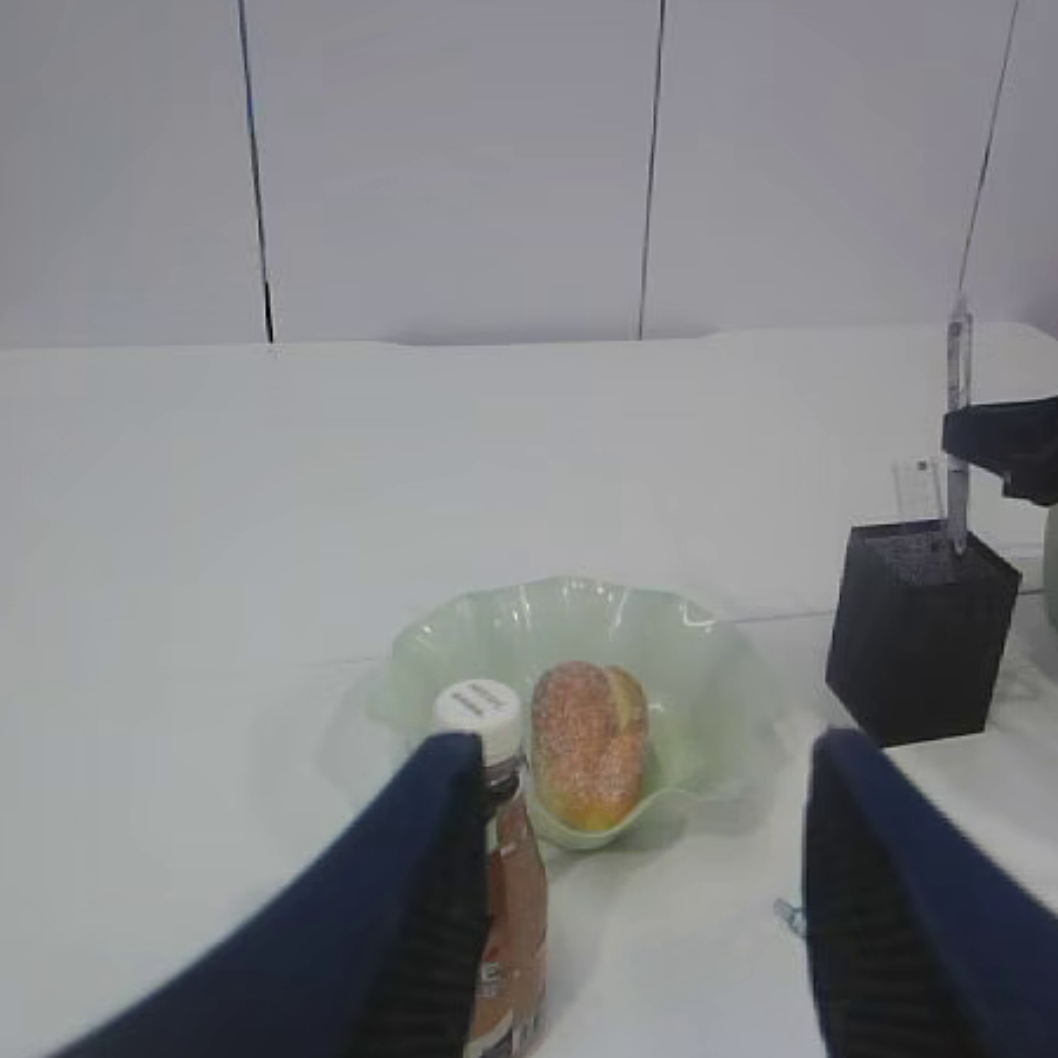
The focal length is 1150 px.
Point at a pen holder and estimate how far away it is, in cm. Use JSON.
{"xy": [922, 607], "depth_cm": 63.1}
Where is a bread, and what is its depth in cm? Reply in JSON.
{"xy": [588, 713], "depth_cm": 58.4}
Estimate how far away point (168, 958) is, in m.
0.513
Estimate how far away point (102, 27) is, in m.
1.036
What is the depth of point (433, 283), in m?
1.233
